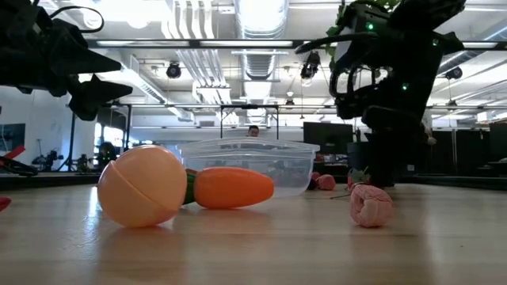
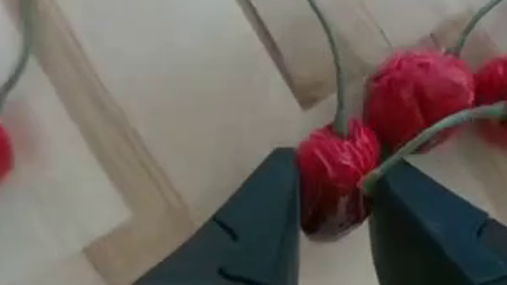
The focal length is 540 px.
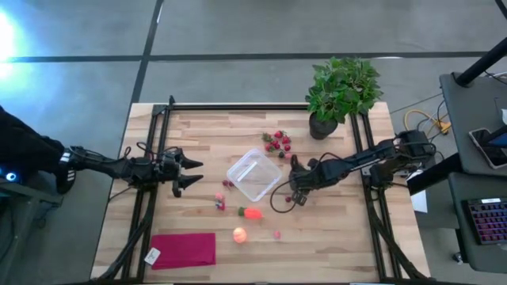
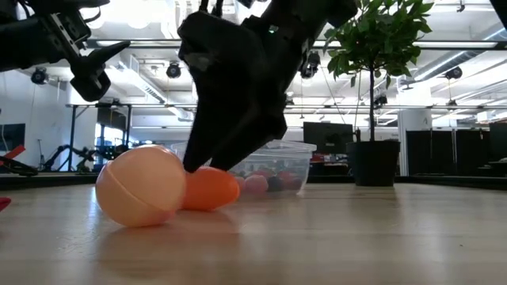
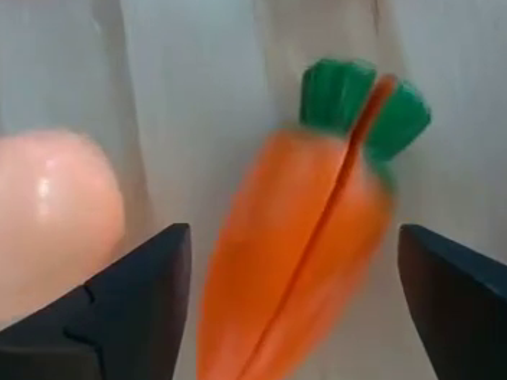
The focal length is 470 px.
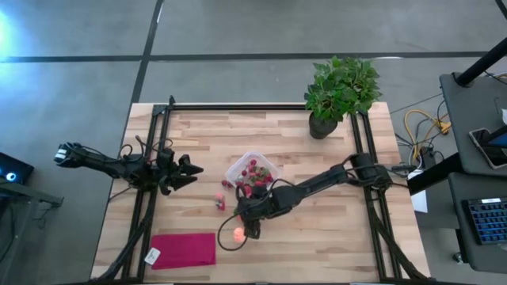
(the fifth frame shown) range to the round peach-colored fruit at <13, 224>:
13.0 cm.
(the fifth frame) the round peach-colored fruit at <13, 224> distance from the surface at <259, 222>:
6.9 cm.
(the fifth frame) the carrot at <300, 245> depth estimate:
11.4 cm.
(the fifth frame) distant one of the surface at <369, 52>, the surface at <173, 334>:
The surface at <369, 52>.
